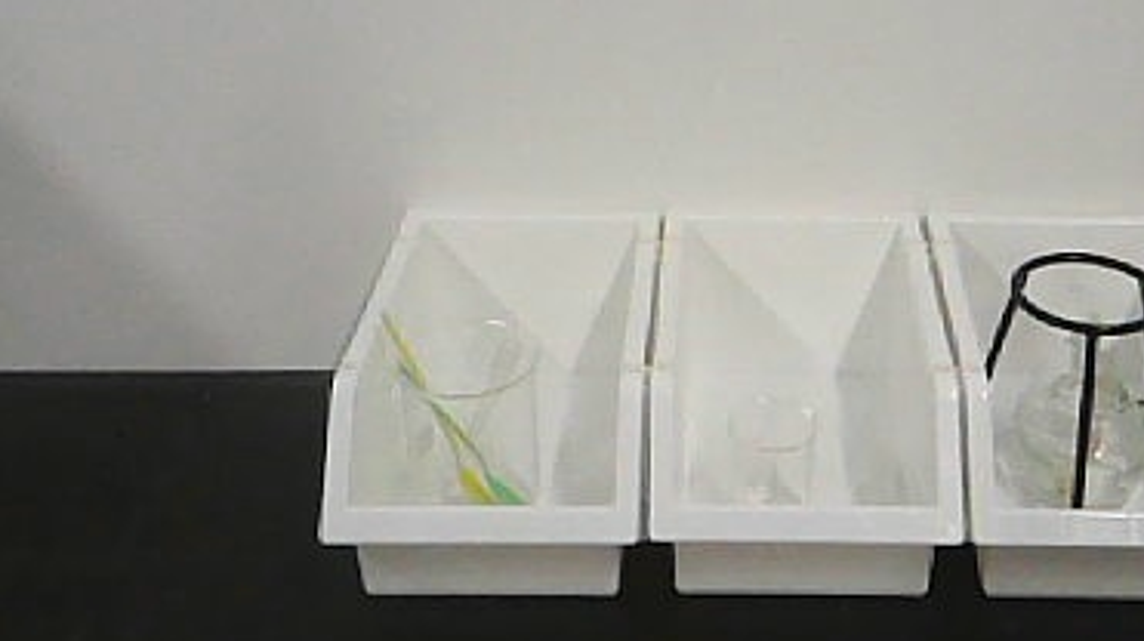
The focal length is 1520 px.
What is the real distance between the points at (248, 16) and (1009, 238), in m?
0.464
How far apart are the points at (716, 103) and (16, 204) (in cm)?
43.2
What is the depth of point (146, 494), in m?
0.865
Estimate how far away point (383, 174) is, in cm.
90.8
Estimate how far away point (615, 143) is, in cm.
90.4
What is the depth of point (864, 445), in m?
0.892
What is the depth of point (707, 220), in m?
0.918
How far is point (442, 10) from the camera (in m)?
0.867
